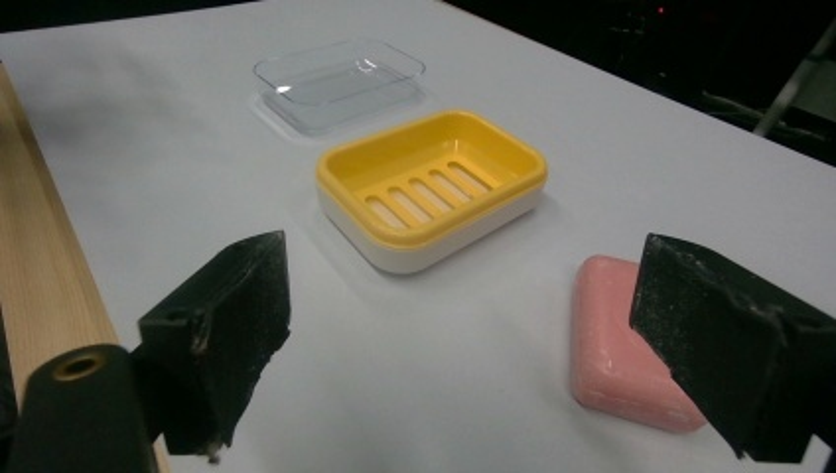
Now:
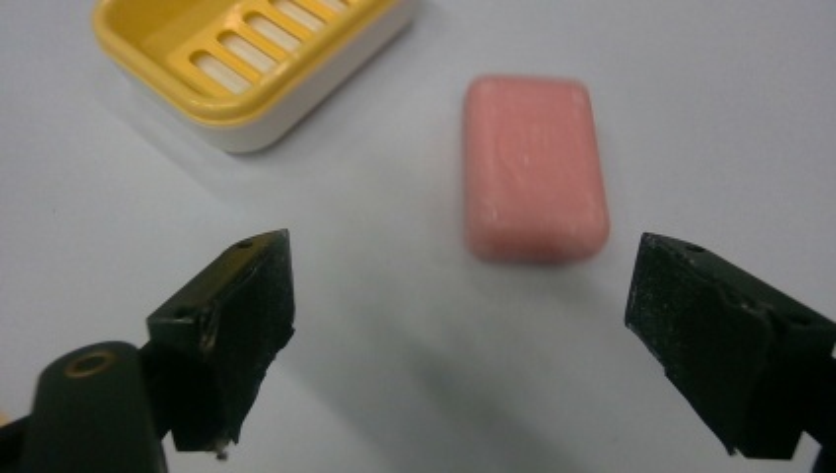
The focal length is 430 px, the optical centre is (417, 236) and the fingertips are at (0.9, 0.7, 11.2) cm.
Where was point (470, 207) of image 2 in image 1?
[583, 355]
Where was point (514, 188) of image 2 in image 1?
[627, 346]
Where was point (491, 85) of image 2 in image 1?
[607, 263]
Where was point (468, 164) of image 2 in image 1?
[583, 320]
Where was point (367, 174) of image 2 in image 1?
[489, 313]
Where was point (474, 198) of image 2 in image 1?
[589, 346]
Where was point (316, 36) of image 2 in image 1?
[465, 205]
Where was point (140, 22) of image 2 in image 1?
[343, 168]
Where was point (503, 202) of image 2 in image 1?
[617, 355]
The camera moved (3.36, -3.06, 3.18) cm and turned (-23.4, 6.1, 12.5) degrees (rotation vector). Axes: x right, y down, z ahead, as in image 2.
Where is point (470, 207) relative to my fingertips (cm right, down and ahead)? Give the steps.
In image 1: (583, 355)
Lens distortion: small
Without the rotation = (583, 355) rotated by (23.4, -6.1, -12.5) degrees = (532, 144)
Parallax in y = 144 − 207 = -63 px
Pixels from centre = 144 − 236 = -92 px
Depth = (focal length × move down − pixels from centre × move ahead) ÷ parallax = (430 × (-3.06) − (-92) × 3.18) ÷ (-63) = (-1315.8 − (-292.56)) ÷ (-63) = -1023.24 ÷ (-63) = 16.2 cm
Right of the camera = (x − centre x) × depth ÷ focal length = (470 − 417) × 16.2 ÷ 430 = 2.0 cm
Down from the camera = (y − centre y) × depth ÷ focal length = (207 − 236) × 16.2 ÷ 430 = -1.1 cm
From the fingertips = (right, down, depth) − fingertips = (2.0, -1.1, 16.2) − (0.9, 0.7, 11.2) = (1.1, -1.8, 5.0) cm
Between the fingers? no
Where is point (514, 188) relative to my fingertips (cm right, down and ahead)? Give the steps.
In image 1: (627, 346)
Lens distortion: small
Without the rotation = (627, 346) rotated by (23.4, -6.1, -12.5) degrees = (572, 127)
Parallax in y = 127 − 188 = -61 px
Pixels from centre = 127 − 236 = -109 px
Depth = (focal length × move down − pixels from centre × move ahead) ÷ parallax = (430 × (-3.06) − (-109) × 3.18) ÷ (-61) = (-1315.8 − (-346.62)) ÷ (-61) = -969.18 ÷ (-61) = 15.9 cm
Right of the camera = (x − centre x) × depth ÷ focal length = (514 − 417) × 15.9 ÷ 430 = 3.6 cm
Down from the camera = (y − centre y) × depth ÷ focal length = (188 − 236) × 15.9 ÷ 430 = -1.8 cm
From the fingertips = (right, down, depth) − fingertips = (3.6, -1.8, 15.9) − (0.9, 0.7, 11.2) = (2.7, -2.5, 4.7) cm
Between the fingers? no
